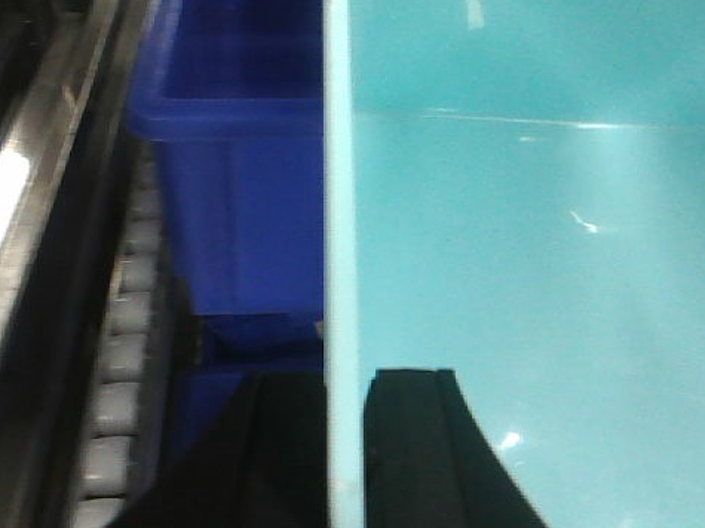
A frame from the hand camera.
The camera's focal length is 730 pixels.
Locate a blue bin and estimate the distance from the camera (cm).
[589, 255], 22.6 centimetres
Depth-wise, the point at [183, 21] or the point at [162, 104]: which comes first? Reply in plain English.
Closer: the point at [162, 104]
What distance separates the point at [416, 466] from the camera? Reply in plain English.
9.0 centimetres, roughly.
